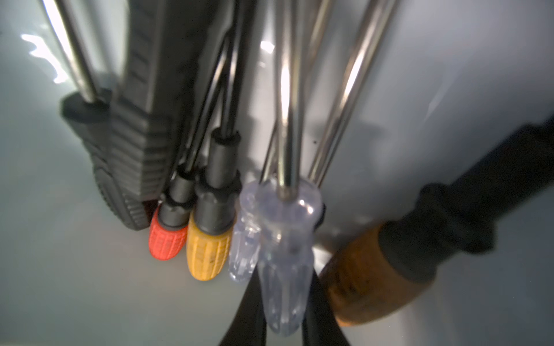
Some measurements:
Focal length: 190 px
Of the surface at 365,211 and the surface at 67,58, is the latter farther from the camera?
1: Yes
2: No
2: No
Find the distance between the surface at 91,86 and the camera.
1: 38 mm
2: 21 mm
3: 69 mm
3: 69 mm
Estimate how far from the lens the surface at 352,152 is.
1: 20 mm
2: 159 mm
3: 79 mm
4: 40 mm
3: 79 mm
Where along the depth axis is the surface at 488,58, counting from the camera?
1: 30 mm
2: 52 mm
2: 52 mm
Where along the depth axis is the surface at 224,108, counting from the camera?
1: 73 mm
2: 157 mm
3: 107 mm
1: 73 mm
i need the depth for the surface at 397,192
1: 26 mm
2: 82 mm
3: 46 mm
2: 82 mm
